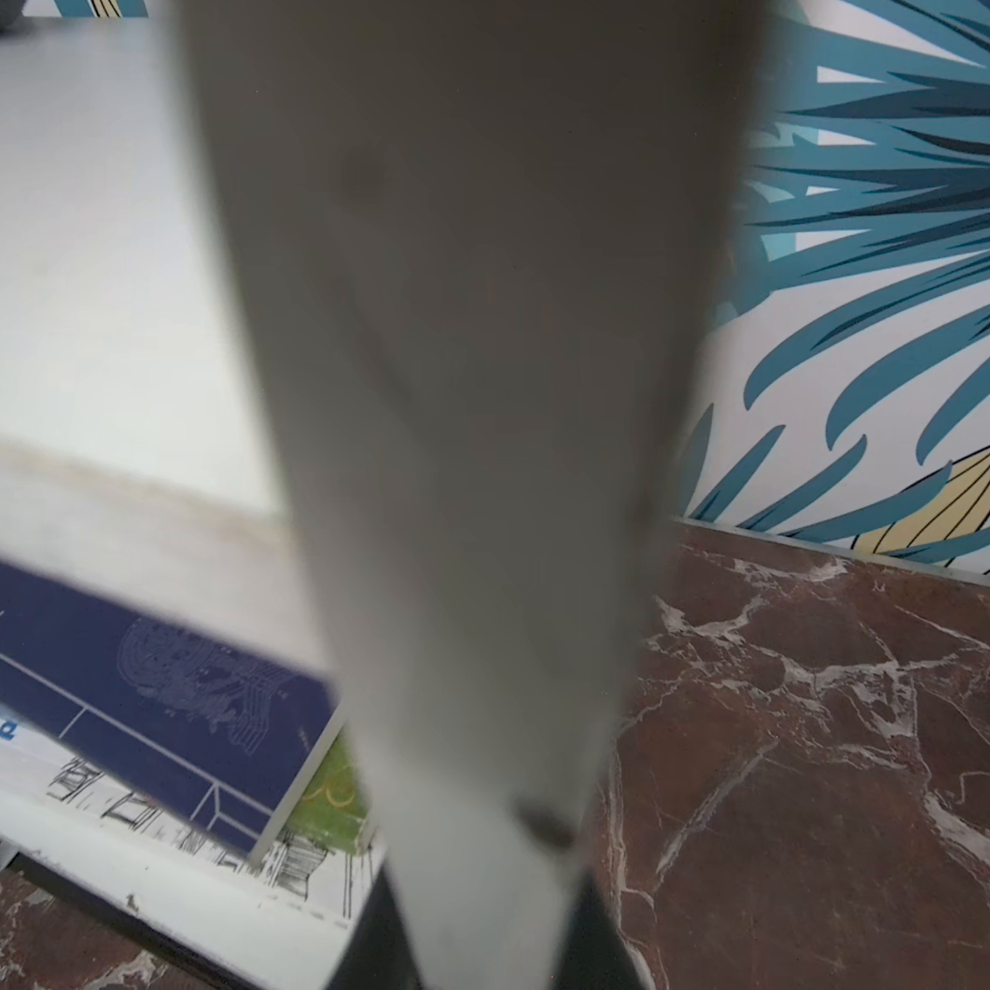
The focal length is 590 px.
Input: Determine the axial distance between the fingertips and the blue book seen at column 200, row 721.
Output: 6 centimetres
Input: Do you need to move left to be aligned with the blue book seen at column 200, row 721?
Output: yes
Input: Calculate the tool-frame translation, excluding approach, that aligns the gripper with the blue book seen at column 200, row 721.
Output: left 8 centimetres, down 5 centimetres
